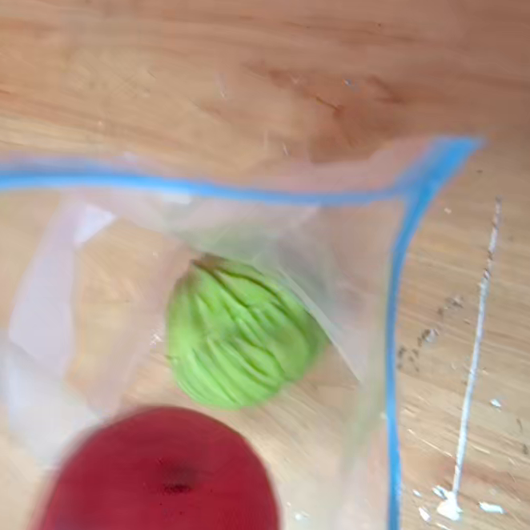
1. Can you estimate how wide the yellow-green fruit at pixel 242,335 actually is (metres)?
0.083m
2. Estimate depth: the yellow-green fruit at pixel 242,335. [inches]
11.7in
